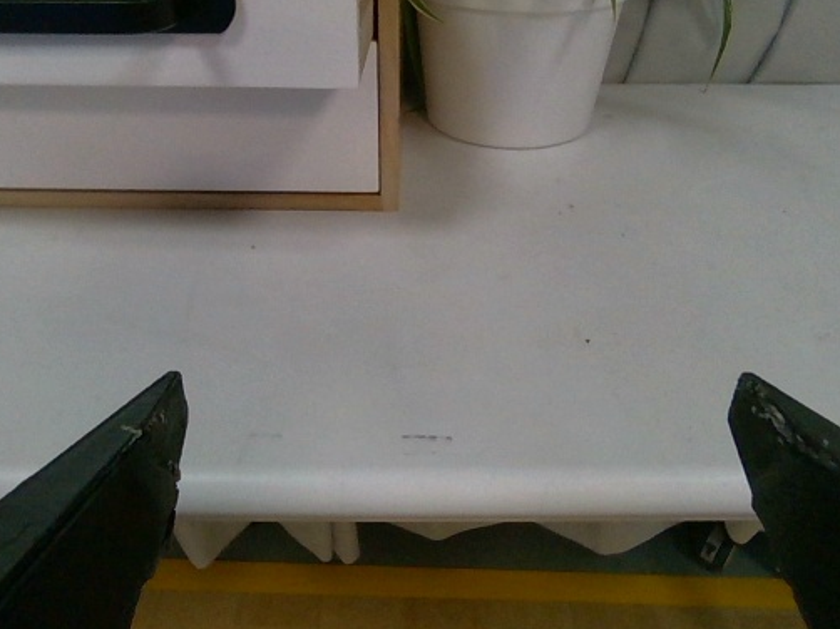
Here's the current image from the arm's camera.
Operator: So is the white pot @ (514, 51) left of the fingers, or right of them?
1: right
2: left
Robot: 1
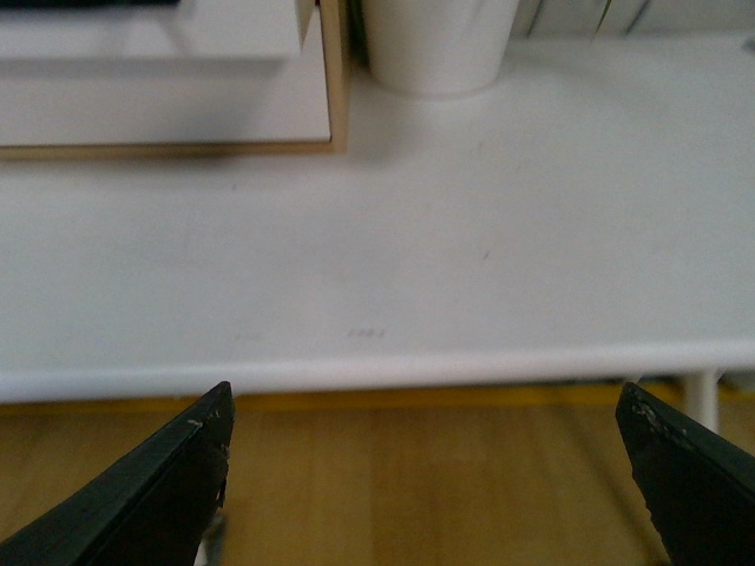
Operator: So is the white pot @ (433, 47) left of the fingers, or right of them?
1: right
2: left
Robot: 1
